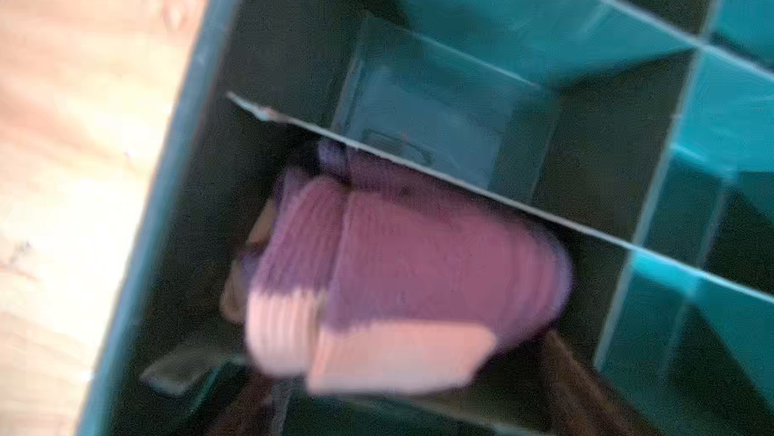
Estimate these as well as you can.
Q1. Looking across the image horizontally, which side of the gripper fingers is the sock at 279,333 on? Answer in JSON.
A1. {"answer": "left"}

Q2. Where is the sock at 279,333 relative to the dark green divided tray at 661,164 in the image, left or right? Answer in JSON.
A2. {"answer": "left"}

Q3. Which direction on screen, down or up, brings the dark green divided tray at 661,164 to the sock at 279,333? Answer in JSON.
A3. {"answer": "down"}

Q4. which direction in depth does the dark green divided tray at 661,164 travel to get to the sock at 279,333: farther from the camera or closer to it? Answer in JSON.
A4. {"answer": "closer"}

